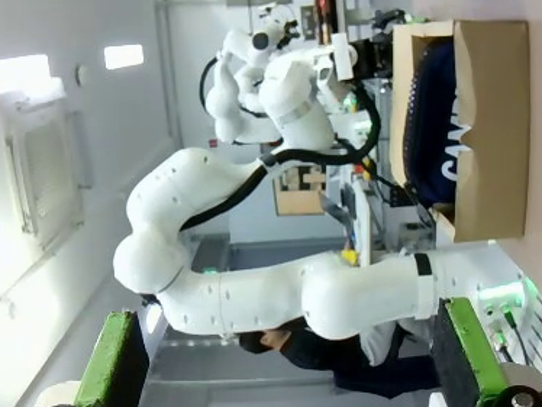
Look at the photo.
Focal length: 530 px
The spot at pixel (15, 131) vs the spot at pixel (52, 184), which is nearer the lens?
the spot at pixel (15, 131)

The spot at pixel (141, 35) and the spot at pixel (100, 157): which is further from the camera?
the spot at pixel (141, 35)

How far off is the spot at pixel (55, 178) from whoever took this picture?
about 3.07 metres

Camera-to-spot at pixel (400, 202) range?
about 2.46 metres

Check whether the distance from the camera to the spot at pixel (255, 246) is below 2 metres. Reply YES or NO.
NO

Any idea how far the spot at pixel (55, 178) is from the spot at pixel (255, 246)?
about 2.46 metres

